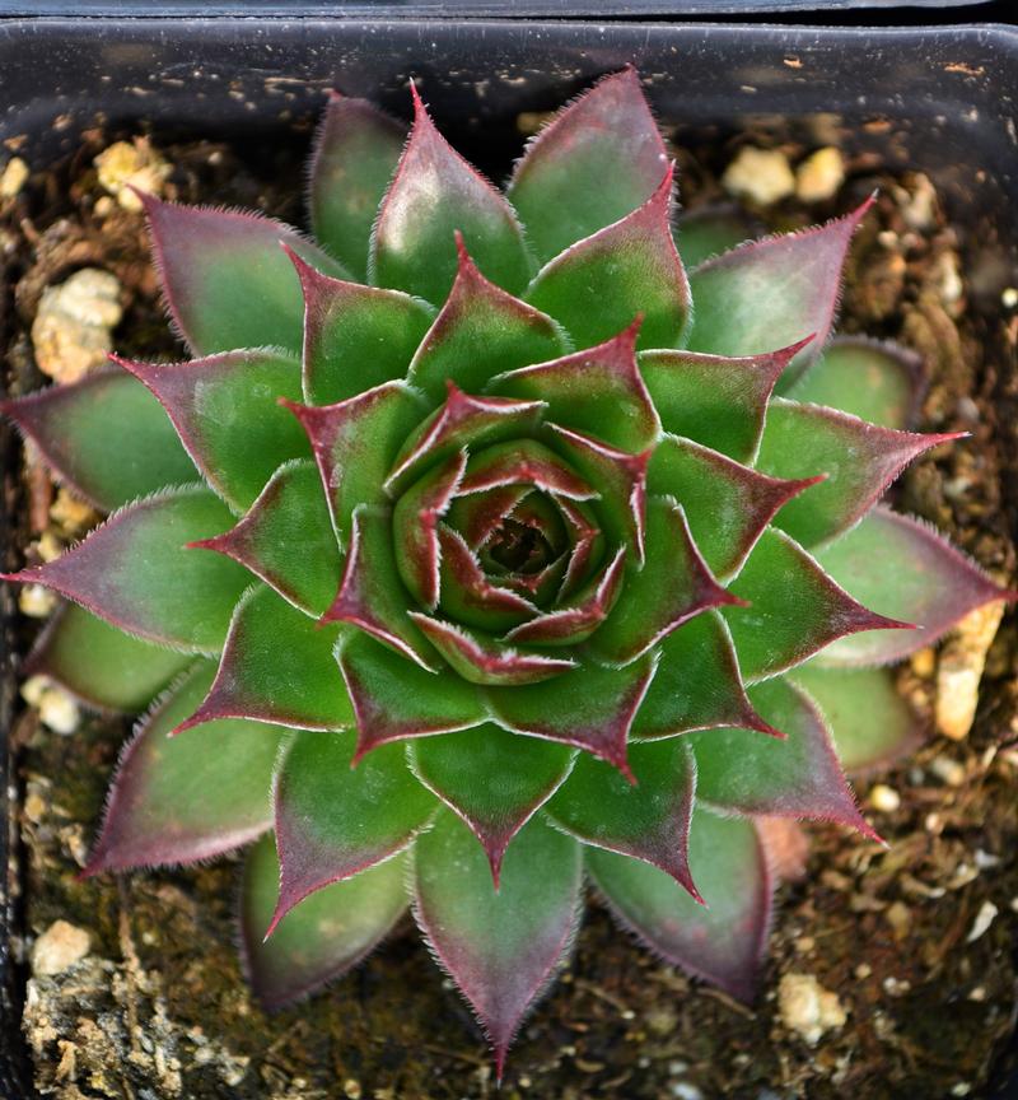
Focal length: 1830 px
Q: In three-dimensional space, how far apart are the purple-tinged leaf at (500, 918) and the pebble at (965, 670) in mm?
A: Roughly 41mm in a straight line.
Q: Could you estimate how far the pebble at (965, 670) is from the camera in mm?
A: That's 135mm.
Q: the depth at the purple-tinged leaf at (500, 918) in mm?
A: Maybe 119mm.
